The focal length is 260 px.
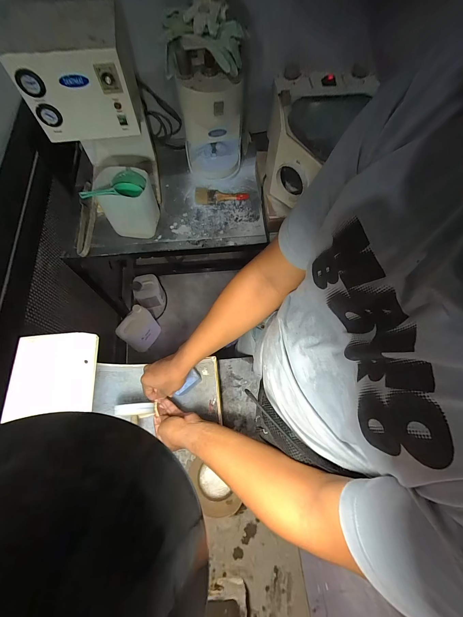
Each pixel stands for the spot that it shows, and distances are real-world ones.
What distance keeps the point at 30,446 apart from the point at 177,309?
141.5cm

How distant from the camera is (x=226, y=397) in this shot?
26.73 inches

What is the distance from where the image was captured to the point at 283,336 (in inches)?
14.85

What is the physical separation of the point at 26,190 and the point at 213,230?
733 millimetres

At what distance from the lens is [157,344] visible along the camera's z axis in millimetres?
1514

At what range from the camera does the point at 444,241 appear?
18.2 cm

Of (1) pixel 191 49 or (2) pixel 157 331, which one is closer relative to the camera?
(1) pixel 191 49

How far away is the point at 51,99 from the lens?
0.60 m

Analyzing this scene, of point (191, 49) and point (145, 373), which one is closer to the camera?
point (145, 373)

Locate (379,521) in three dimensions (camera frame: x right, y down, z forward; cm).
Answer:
(13.4, 19.2, 23.2)

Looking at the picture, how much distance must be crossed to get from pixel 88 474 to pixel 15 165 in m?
1.19

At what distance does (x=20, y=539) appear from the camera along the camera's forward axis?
8.5 centimetres

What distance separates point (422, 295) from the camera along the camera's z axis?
0.20 metres

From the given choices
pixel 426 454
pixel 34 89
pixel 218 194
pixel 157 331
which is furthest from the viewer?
pixel 157 331

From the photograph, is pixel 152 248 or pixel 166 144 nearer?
pixel 152 248

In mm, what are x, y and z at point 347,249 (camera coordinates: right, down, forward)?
(115, -58, 255)

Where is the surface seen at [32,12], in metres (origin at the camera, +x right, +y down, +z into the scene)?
(-0.437, -0.651, 0.565)

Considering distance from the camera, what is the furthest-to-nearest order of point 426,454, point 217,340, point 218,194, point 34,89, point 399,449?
1. point 218,194
2. point 34,89
3. point 217,340
4. point 399,449
5. point 426,454

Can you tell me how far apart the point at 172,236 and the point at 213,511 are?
2.542 ft

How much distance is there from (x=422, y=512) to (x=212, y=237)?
82.4cm

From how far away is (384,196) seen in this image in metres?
0.22

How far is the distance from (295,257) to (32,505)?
344 mm

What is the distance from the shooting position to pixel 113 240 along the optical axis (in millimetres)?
870
